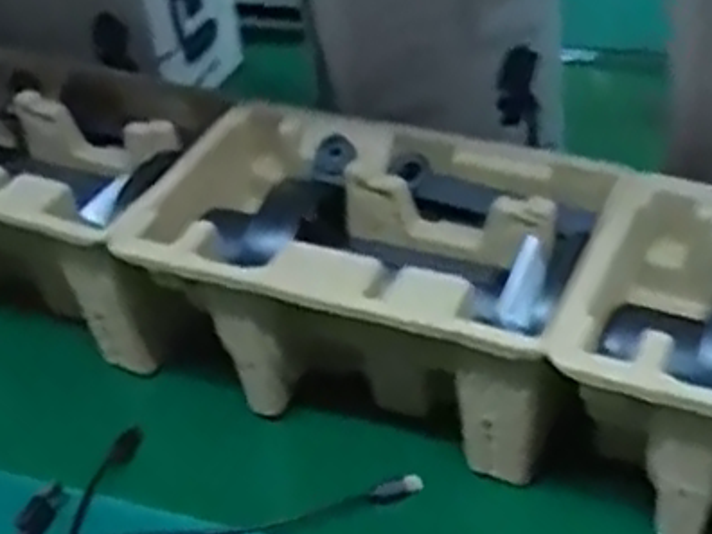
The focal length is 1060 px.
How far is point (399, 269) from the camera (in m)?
0.497
